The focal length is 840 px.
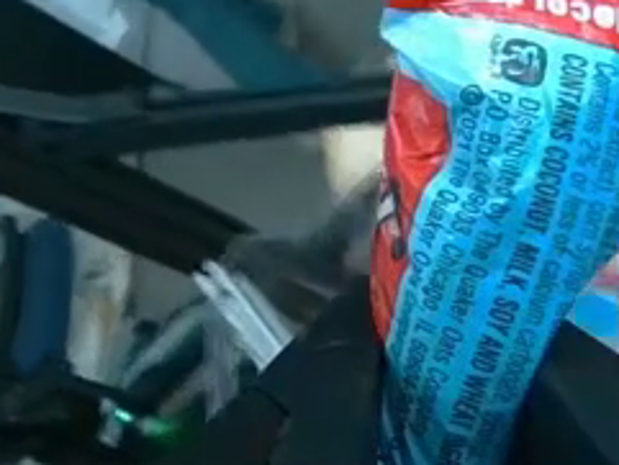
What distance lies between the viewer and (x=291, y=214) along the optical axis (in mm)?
531

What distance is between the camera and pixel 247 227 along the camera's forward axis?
0.491m

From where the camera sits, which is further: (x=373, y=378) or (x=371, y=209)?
(x=371, y=209)

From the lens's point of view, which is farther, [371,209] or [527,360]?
[371,209]

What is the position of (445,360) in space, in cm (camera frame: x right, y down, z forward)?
(1.3, 1.2, 8.2)

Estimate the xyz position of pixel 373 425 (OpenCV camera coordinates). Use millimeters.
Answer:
(6, 17, 73)

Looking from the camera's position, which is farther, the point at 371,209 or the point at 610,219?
the point at 371,209

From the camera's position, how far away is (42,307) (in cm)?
197.0

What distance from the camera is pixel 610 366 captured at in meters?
0.078

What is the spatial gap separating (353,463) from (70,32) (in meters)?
3.341

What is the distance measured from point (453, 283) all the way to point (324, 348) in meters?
0.014

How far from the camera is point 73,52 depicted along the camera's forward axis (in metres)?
3.197

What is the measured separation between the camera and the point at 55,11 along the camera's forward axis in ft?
10.382

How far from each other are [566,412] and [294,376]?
2.4 centimetres

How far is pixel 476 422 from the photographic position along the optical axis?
8.4cm

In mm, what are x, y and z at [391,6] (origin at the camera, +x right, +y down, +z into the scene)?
(8, -22, 79)

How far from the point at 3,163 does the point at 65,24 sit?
2.969 meters

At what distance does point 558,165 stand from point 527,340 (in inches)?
0.68

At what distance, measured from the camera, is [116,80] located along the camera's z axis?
10.804 ft

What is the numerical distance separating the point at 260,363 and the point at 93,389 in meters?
0.224

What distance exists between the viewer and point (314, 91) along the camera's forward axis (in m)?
0.413
